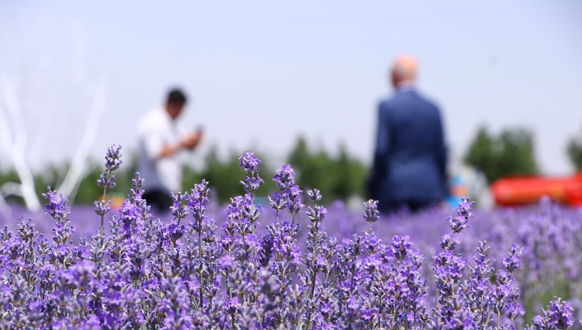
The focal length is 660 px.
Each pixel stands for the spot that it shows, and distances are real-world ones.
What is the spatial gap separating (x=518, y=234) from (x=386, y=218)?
8.06 feet

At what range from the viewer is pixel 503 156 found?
47.2 m

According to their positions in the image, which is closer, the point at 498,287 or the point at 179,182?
the point at 498,287

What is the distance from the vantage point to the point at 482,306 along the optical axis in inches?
76.5

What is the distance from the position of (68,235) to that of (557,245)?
314 cm

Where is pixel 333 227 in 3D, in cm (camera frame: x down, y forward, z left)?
(50, 525, -34)

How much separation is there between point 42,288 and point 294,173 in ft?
3.40

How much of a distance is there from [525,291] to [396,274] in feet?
7.65

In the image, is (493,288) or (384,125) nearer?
(493,288)

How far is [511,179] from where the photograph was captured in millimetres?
20344

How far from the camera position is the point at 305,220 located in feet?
18.1

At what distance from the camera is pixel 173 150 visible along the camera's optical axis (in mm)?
6934

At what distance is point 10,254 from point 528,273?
10.4ft

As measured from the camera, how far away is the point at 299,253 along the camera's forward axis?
198 centimetres

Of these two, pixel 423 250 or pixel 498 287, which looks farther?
pixel 423 250

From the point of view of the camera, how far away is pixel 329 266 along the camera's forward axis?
195 centimetres

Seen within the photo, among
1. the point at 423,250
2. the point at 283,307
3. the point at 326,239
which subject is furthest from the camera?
the point at 423,250

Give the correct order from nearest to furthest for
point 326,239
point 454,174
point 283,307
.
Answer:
1. point 283,307
2. point 326,239
3. point 454,174

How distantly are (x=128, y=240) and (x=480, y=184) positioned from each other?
1735 cm

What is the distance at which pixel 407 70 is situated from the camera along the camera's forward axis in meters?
6.78

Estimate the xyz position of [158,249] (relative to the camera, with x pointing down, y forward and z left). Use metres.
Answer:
(0.25, 1.96, 0.39)

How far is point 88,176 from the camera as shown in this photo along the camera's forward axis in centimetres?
4950

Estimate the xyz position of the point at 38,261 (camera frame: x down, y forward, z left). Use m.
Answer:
(0.37, 2.55, 0.97)
